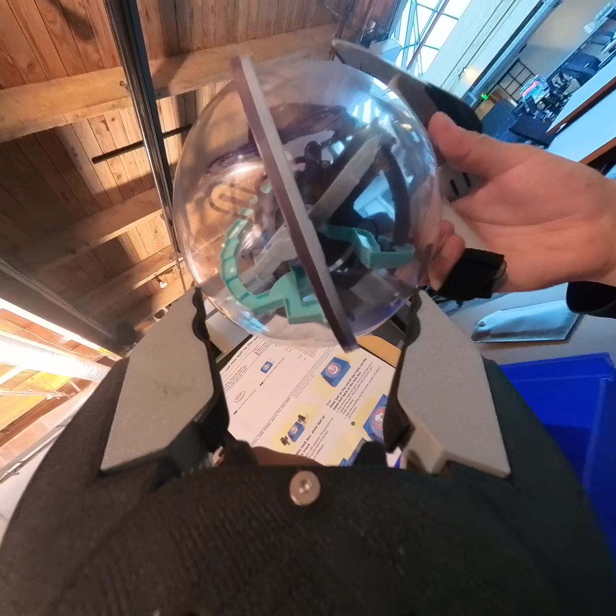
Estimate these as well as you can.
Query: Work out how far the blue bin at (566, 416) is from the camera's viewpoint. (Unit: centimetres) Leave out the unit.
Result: 33.2
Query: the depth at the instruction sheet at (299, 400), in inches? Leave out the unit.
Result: 19.2
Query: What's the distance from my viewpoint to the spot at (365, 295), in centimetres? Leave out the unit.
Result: 10.6
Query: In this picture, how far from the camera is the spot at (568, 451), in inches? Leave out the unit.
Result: 12.5
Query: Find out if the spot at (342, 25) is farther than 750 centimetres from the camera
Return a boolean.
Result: False
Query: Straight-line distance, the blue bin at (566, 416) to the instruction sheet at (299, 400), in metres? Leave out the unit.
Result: 0.383
